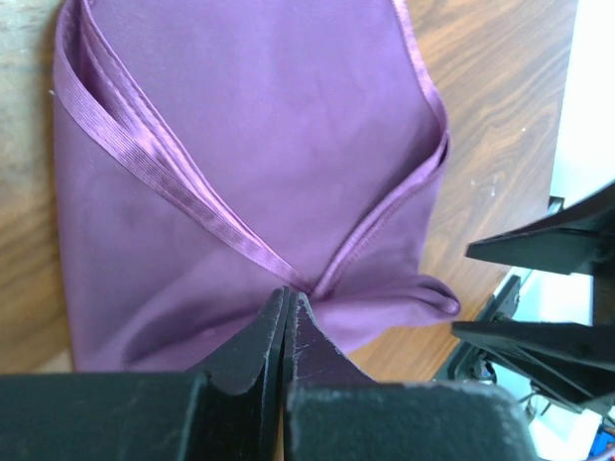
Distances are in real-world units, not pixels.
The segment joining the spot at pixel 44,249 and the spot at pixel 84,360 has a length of 4.6 centimeters.
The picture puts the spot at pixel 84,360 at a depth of 14.4 centimeters.
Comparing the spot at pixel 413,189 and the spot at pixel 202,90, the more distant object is the spot at pixel 413,189.
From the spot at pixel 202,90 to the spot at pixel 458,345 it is 42.9 centimeters.
